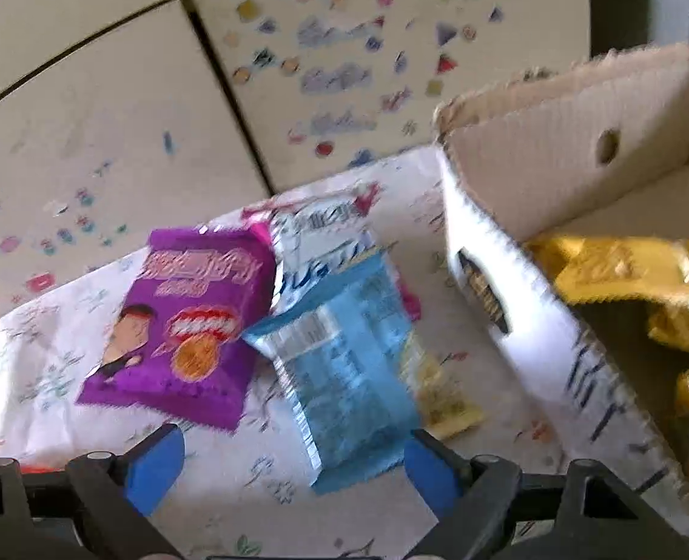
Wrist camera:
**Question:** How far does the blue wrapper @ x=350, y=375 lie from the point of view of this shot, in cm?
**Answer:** 17 cm

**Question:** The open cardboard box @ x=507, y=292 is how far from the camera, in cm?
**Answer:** 15 cm

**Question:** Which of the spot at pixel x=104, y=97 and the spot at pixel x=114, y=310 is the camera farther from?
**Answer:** The spot at pixel x=114, y=310

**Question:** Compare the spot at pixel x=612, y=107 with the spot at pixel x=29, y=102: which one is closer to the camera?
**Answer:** The spot at pixel x=612, y=107

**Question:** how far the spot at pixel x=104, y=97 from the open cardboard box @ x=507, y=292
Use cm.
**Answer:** 23 cm

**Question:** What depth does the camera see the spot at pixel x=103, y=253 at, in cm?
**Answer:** 29 cm

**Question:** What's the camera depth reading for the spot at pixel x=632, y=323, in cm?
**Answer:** 16 cm

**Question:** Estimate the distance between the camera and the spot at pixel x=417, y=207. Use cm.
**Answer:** 26 cm

